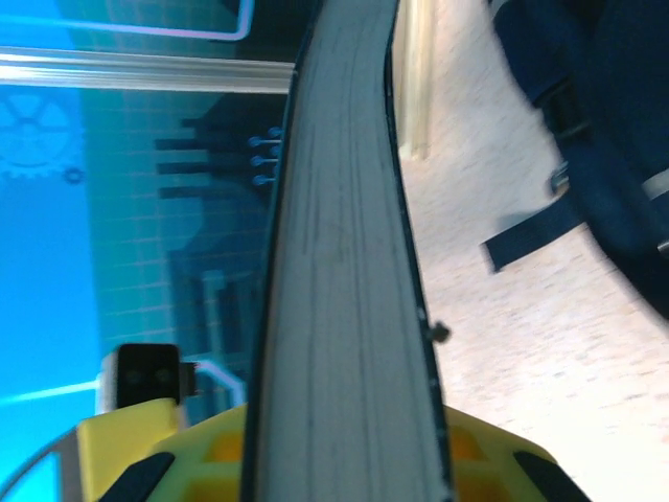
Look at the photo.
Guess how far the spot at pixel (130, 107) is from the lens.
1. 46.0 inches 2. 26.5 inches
2.
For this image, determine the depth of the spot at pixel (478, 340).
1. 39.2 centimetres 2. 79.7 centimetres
1.
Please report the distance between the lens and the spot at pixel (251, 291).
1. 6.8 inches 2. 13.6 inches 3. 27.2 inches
3.
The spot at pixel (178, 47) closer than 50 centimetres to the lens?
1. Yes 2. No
2.
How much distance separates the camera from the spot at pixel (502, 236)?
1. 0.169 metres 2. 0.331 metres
2.
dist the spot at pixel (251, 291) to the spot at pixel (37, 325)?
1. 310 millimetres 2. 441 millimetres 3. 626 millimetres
1.
